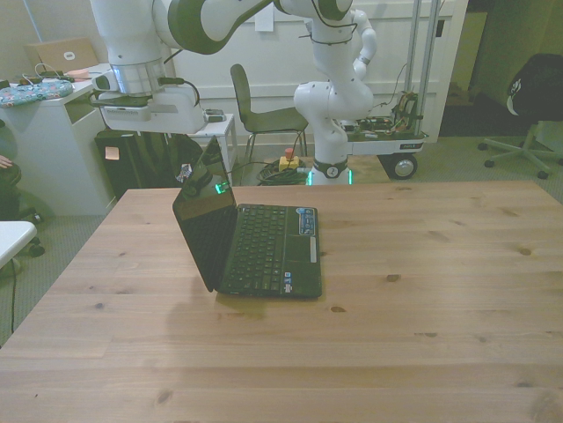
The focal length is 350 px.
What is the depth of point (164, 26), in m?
0.56
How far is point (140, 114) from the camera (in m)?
0.64
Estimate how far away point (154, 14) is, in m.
0.57
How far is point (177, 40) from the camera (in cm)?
56.2
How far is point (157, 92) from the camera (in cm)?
60.0
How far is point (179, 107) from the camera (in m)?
0.60
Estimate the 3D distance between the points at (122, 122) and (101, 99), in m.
0.05
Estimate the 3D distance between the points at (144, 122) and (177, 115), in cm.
7.6
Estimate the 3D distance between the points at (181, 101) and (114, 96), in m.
0.13
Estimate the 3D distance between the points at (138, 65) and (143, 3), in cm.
9.1
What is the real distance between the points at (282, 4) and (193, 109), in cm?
44.4
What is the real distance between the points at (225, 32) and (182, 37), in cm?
7.1
